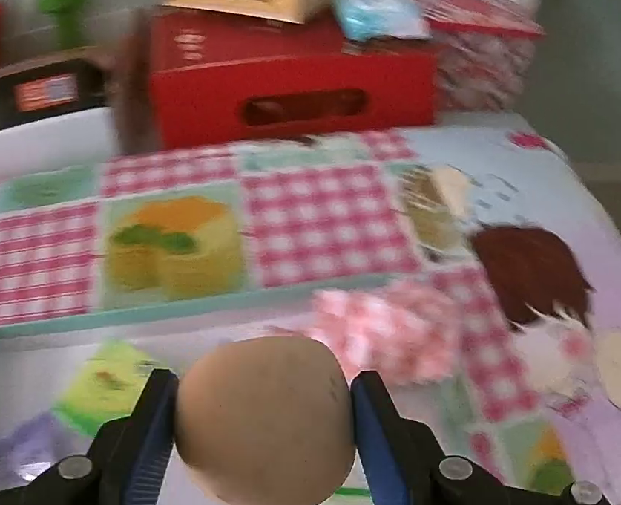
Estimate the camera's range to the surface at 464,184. 39.4 centimeters
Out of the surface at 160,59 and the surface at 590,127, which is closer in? the surface at 160,59
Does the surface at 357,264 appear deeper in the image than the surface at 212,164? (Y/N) N
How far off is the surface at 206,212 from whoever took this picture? 35.9 centimeters
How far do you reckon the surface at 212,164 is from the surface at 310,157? 8.8 centimeters
